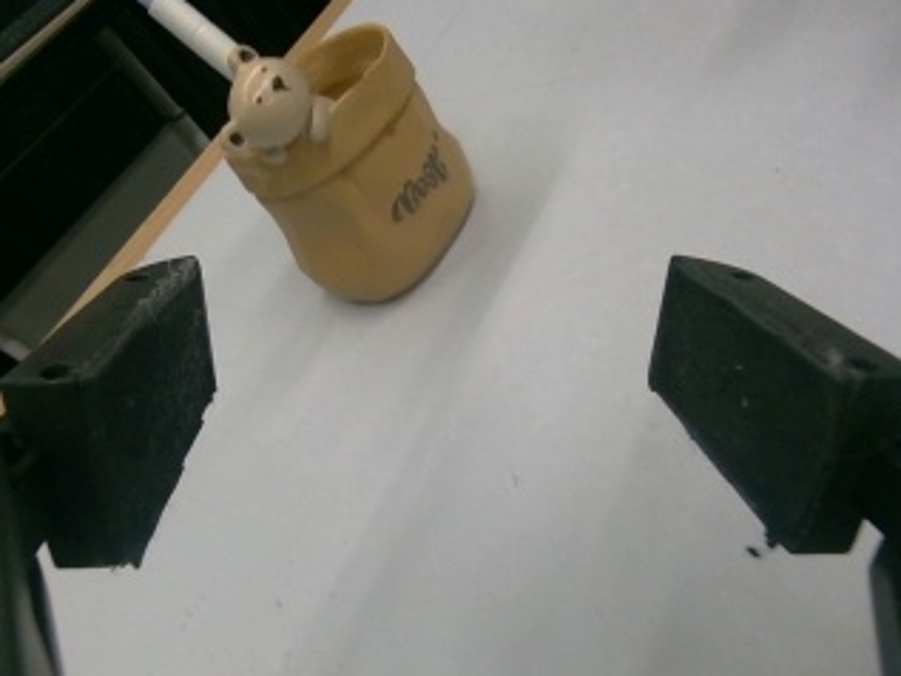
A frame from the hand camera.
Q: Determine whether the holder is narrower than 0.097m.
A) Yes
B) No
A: A)
